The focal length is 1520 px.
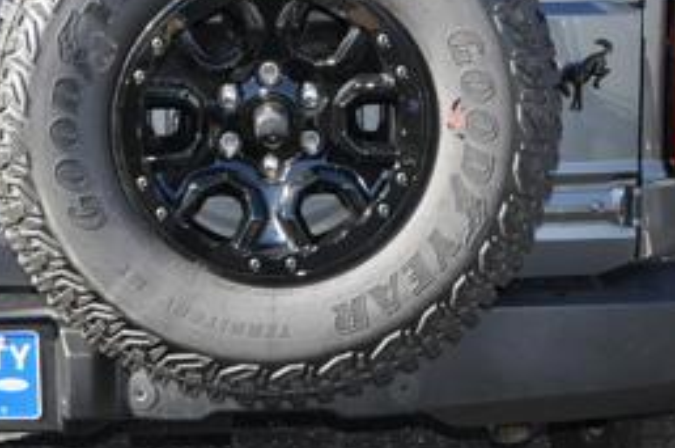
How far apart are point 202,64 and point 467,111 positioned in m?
0.45

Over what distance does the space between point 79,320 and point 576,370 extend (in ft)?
3.00

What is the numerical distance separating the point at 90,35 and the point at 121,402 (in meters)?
0.68

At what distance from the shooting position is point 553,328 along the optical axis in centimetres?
283

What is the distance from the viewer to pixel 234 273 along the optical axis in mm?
2567

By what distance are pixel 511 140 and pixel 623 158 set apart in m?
0.50

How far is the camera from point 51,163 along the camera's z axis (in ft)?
8.22

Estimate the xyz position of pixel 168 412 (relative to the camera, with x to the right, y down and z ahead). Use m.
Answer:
(-0.30, 0.33, 2.73)

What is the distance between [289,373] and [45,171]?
1.73 feet

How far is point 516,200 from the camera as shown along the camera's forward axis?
256 centimetres

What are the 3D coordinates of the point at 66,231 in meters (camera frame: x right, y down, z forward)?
(-0.45, 0.01, 2.52)

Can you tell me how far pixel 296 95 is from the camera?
8.36 ft

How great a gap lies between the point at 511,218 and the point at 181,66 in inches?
23.8

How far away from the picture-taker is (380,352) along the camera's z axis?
2574 millimetres

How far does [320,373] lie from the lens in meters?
2.58

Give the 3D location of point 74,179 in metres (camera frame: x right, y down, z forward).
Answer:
(-0.44, -0.07, 2.51)

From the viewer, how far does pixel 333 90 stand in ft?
8.38

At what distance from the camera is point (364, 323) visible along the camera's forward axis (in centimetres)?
255
